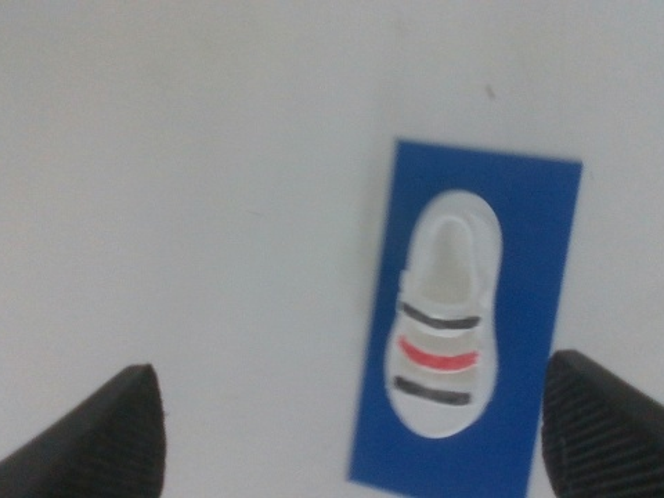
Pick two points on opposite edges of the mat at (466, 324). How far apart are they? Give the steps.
Real size ~ 9.6 cm
Endpoints: (373, 311), (552, 337)
Size in the image = sqrt((552 - 373)**2 + (337 - 311)**2) = 181 px
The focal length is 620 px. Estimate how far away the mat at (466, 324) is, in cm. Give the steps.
Depth = focal length * real size / size in the image = 620 * 9.6 / 181 = 32.9 cm
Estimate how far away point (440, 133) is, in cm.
34.5
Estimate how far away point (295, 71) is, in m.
0.375
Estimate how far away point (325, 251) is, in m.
0.367
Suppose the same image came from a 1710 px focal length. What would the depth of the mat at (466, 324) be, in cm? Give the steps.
Depth = focal length * real size / size in the image = 1710 * 9.6 / 181 = 90.7 cm
